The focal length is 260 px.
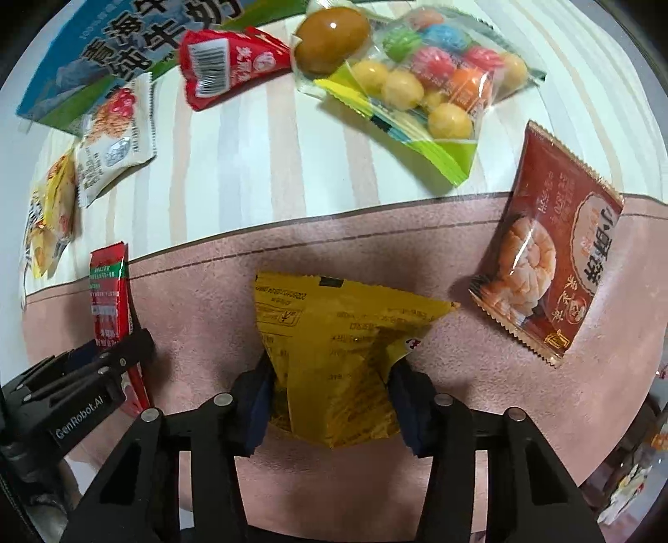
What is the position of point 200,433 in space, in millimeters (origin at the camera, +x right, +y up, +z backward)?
(-40, -44, -57)

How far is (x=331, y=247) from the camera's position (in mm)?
110

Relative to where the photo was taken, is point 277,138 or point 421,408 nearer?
point 421,408

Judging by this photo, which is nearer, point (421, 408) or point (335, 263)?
point (421, 408)

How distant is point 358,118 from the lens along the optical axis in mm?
102

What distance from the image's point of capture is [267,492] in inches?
5.01

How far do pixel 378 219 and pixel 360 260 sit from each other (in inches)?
0.74

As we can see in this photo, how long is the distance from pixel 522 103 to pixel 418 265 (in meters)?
0.115

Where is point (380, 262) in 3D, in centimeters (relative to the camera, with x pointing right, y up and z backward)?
(1.8, 0.8, -10.8)

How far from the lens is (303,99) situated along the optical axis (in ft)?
0.336

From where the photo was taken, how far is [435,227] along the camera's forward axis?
103mm

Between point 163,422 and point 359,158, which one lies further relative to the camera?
point 359,158

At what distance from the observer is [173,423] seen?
0.062 metres

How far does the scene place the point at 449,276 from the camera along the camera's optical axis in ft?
0.343

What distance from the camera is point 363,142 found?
0.102 metres

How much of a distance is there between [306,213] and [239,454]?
9.6 centimetres

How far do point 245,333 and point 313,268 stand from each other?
46 mm

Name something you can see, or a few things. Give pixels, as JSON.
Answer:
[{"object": "brown bread packet", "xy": [552, 259]}, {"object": "small red packet", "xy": [230, 67]}, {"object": "brown egg", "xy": [331, 36]}, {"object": "crumpled yellow packet", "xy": [334, 358]}, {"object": "blue-green milk carton", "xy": [117, 45]}]
